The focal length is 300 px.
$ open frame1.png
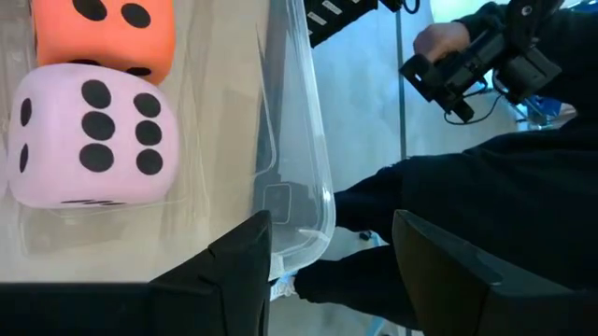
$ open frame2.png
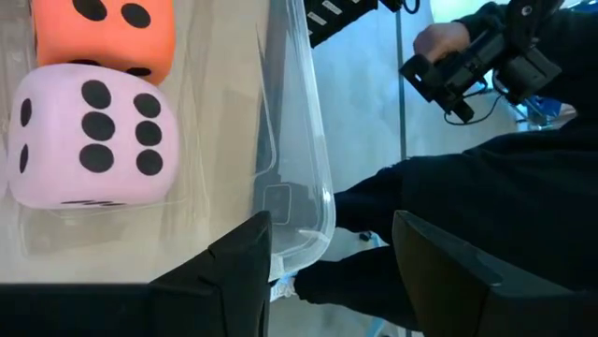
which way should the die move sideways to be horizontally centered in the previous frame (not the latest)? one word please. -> Right
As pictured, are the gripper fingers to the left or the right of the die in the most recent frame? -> Right
